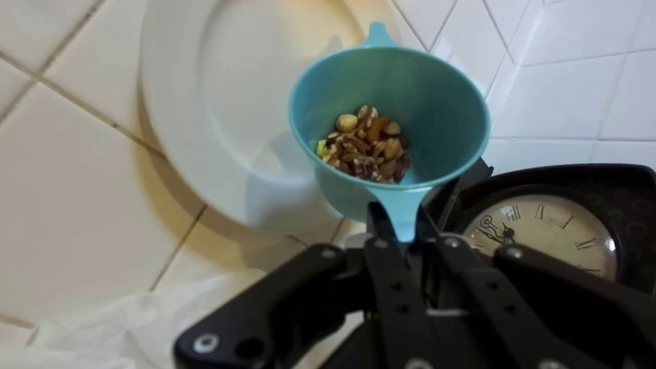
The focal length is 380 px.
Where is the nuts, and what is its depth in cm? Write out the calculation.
Location: (371, 150)
Opposite edges: (335, 125), (405, 172)
Apparent size = √((405 - 335)² + (172 - 125)²) = 84 px
True size ≈ 5.1 cm
Depth = focal length · true size / apparent size = 380 · 5.1 / 84 = 23.1 cm
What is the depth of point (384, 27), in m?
0.30
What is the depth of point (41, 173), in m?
0.20
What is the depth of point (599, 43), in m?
0.43
